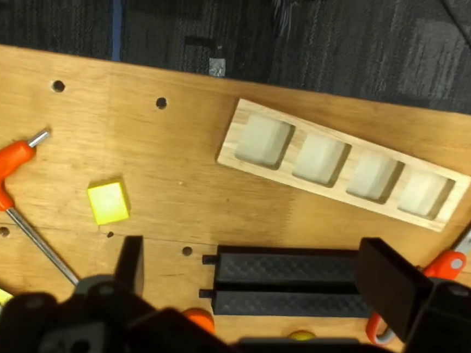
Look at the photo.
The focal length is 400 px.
The wooden tray has a depth from the camera of three hundred thirty-three millimetres.
The wooden tray is roughly fifty-four millimetres across.
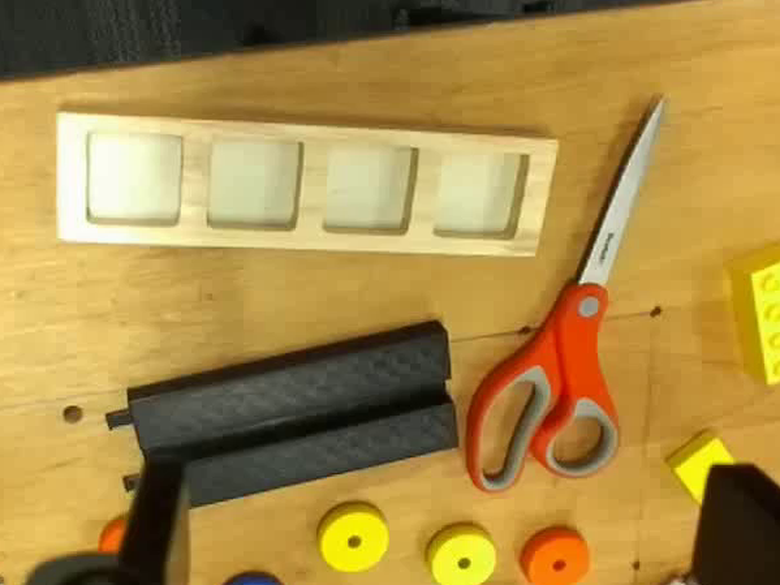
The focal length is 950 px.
The wooden tray has a depth from the camera of four hundred seventeen millimetres.
